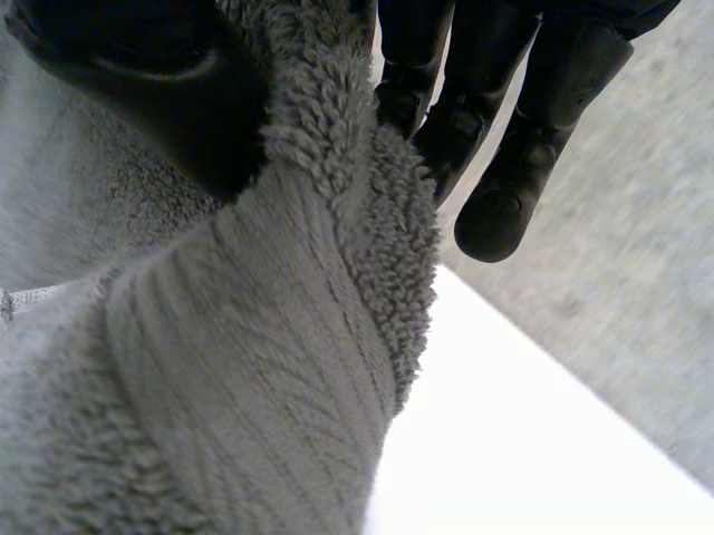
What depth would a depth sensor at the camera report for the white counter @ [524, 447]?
about 41.6 centimetres
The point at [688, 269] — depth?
about 49.7 centimetres
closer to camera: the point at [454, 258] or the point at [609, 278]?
the point at [609, 278]
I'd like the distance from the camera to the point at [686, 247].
about 49.6 centimetres
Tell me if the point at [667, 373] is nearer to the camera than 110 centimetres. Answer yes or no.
yes
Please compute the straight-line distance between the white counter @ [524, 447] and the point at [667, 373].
about 23.9 centimetres
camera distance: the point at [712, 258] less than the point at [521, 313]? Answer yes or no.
yes
